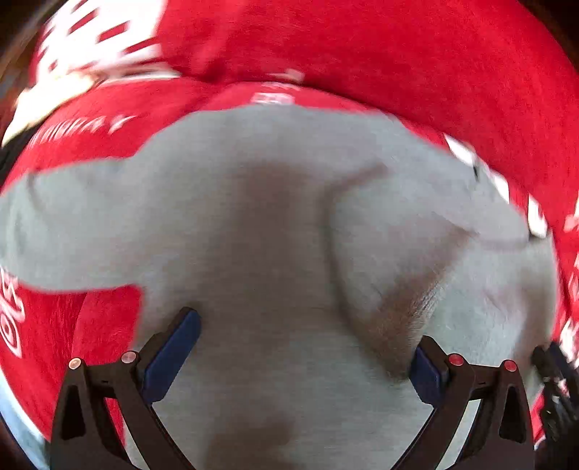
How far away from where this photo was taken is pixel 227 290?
115mm

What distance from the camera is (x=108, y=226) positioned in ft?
0.405

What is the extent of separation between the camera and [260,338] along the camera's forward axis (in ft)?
0.349

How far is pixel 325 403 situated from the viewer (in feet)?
0.306

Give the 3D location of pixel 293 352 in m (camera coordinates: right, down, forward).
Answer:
(0.001, 0.054, 0.104)

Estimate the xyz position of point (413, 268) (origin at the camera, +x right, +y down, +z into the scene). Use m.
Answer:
(0.074, 0.013, 0.120)

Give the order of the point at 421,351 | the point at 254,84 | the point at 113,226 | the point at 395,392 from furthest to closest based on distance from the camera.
the point at 254,84 > the point at 113,226 > the point at 395,392 > the point at 421,351

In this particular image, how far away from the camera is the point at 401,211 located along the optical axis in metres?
0.142

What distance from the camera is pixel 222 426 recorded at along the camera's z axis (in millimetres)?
84

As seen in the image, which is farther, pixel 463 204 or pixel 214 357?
pixel 463 204

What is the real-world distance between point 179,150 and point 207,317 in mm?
121

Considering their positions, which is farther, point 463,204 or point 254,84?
point 254,84

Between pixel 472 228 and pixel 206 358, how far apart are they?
0.228 meters

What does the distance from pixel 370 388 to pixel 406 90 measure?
0.864 ft

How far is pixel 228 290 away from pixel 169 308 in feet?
0.121

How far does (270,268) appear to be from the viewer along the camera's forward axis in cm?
12.1

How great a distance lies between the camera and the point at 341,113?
17.4cm

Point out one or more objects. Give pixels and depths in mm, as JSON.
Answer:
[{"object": "small grey garment", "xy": [261, 231], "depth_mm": 127}]
